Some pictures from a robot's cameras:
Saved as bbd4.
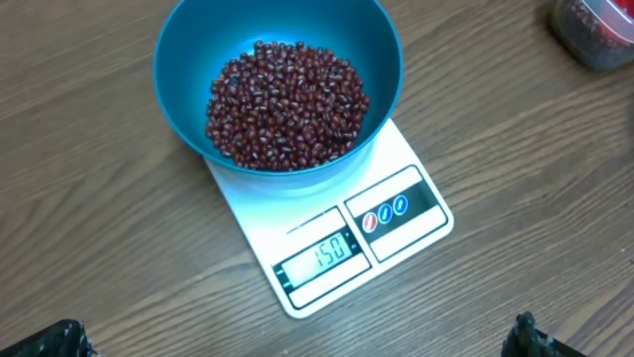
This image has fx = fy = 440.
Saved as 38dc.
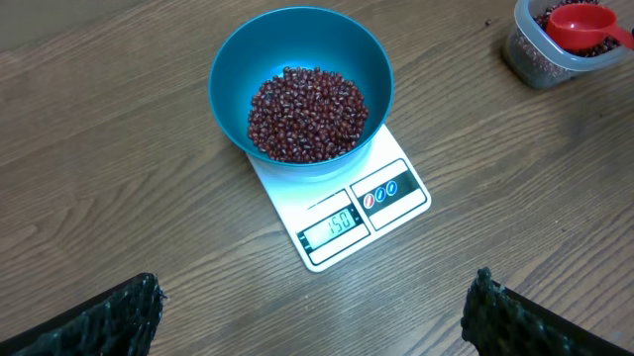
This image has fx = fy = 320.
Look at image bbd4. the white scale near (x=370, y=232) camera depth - 13.5 inches.
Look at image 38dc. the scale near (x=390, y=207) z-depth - 13.5 inches.
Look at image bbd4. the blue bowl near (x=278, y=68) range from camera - 13.6 inches.
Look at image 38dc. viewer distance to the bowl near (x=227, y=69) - 12.3 inches.
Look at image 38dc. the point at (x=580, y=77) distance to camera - 16.3 inches.
